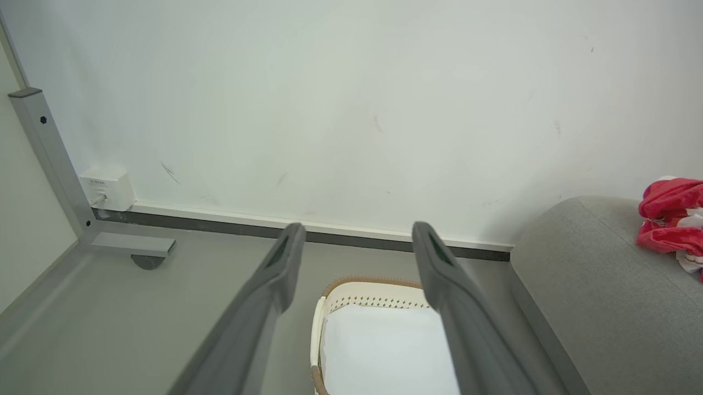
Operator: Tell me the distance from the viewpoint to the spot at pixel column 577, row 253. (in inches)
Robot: approx. 20 in
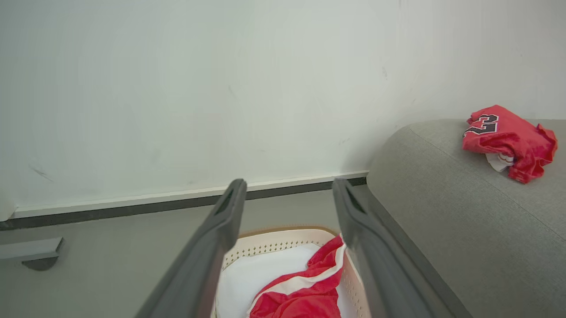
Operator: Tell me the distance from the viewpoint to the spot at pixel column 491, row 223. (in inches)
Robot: approx. 15 in
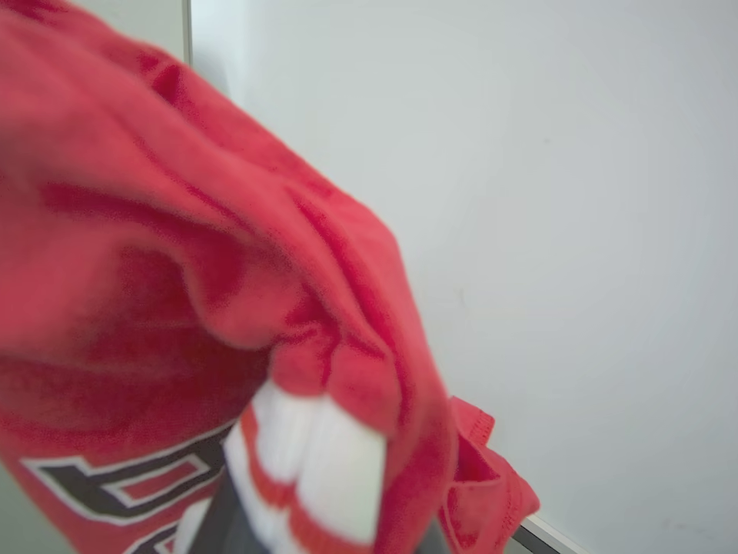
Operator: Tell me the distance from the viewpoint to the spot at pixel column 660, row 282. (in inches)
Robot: approx. 17 in
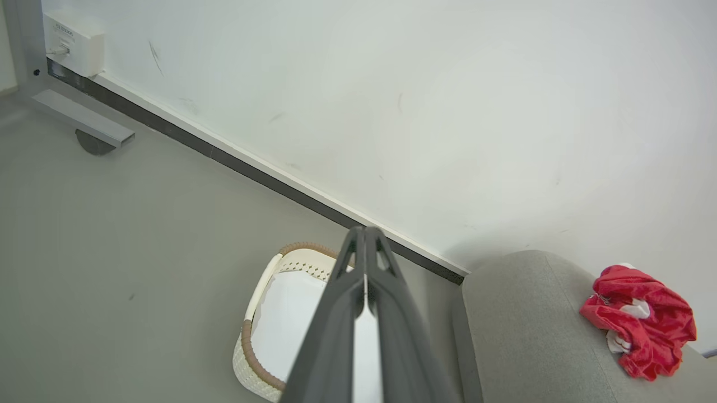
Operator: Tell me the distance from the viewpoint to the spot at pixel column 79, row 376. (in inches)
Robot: approx. 13 in
